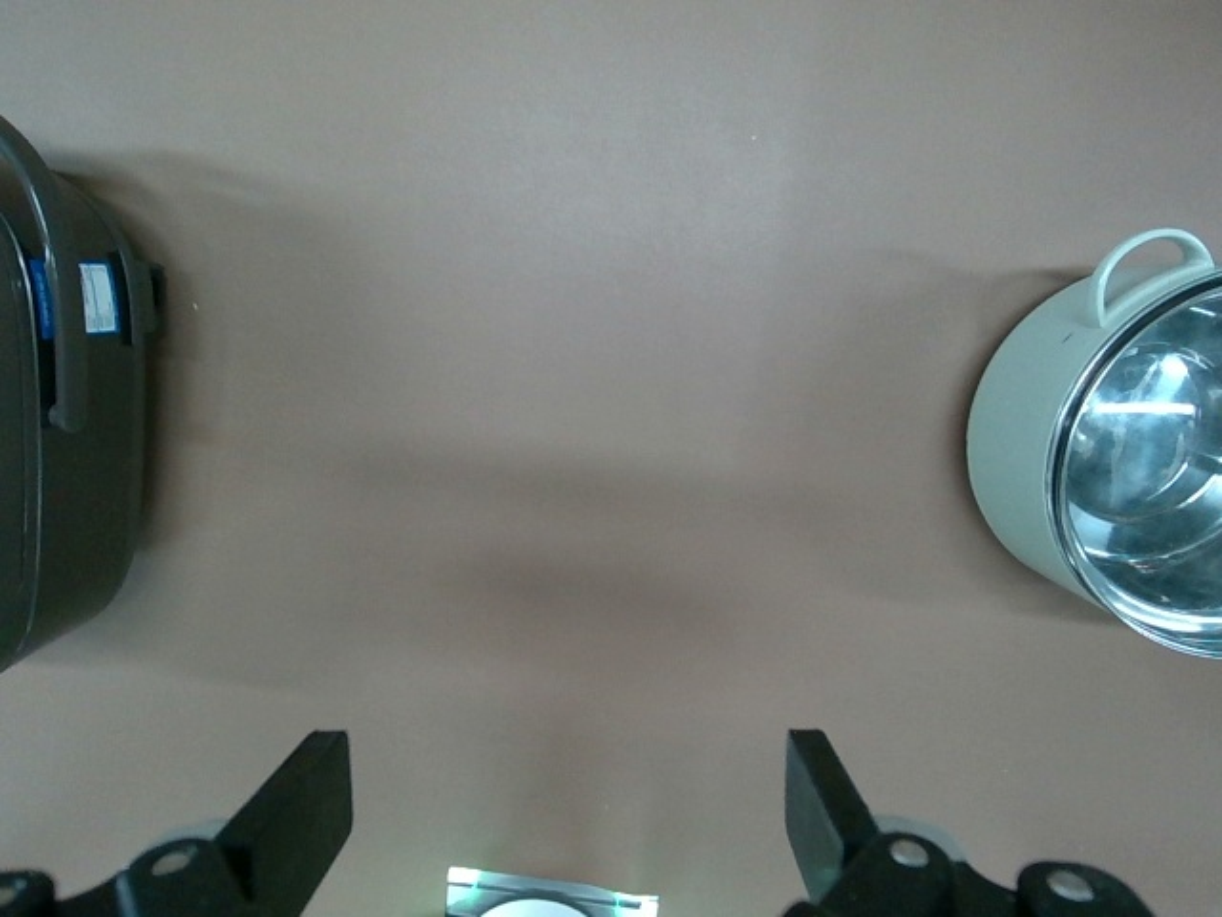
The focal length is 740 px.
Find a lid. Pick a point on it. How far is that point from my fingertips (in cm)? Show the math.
Where the fingertips would meet: pixel (570, 746), depth ≈ 16.4 cm
Lid: pixel (1138, 482), depth ≈ 55.3 cm
Ahead = object depth - fingertip depth = 55.3 - 16.4 = 38.9 cm
Right of the fingertips ≈ 40.4 cm
Down from the fingertips ≈ -5.1 cm
Distance = sqrt(ahead^2 + right^2 + down^2) = sqrt(38.9^2 + 40.4^2 + (-5.1)^2) = 56.3 cm
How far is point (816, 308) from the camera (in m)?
0.561
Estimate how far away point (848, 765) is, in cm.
64.4
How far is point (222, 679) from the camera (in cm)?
63.3
